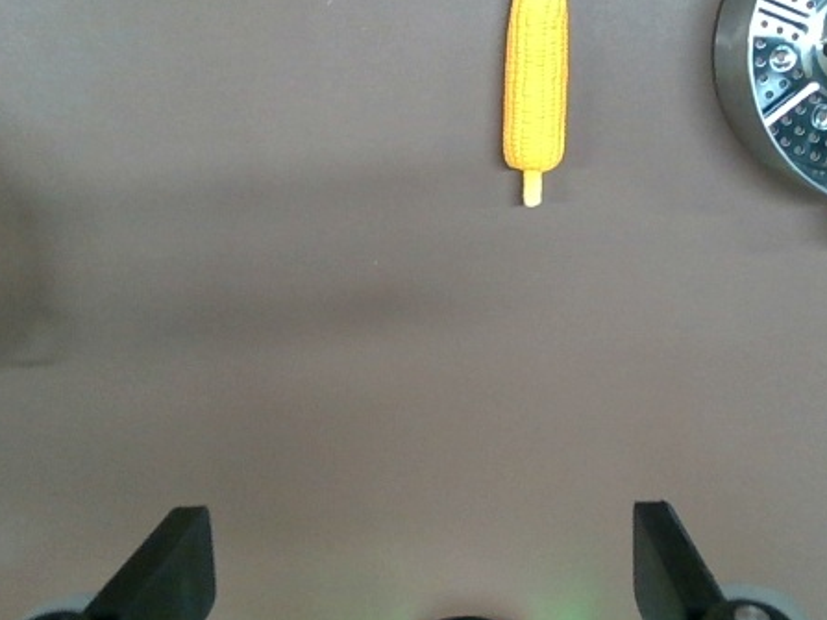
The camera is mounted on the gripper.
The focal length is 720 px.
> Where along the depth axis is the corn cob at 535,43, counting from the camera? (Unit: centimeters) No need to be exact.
53 cm
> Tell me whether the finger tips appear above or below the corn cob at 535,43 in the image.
below
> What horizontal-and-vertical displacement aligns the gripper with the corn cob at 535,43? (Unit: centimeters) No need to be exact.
6 cm right and 17 cm up
